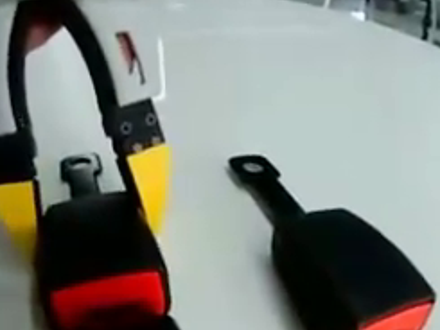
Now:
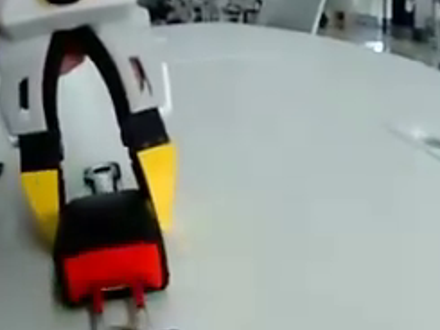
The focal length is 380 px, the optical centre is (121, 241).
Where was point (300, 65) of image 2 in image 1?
[343, 45]
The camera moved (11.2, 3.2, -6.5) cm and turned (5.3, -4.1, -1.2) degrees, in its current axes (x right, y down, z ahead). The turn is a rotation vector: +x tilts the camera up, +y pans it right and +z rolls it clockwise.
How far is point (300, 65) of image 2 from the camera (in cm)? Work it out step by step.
Same point in image 1: (343, 45)
Lens distortion: too large to triangulate
Estimated depth ≈ 59.5 cm
